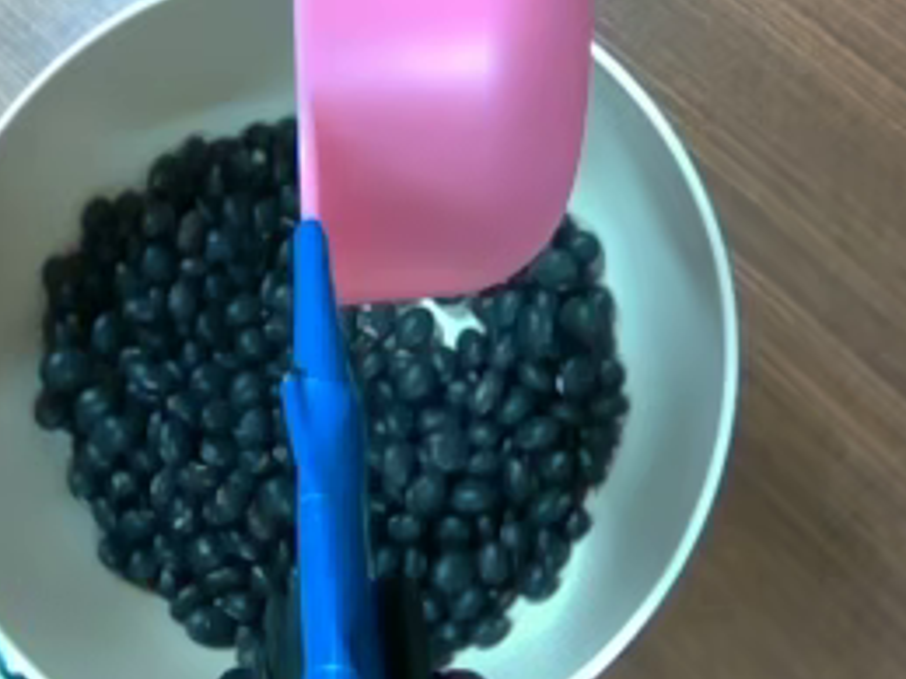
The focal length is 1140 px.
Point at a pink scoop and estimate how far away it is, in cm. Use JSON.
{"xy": [446, 29], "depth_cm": 12.9}
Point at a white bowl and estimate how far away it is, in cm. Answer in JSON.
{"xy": [180, 71], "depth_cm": 26.6}
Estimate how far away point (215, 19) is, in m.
0.256
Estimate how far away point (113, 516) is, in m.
0.267
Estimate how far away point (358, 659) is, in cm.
8.0
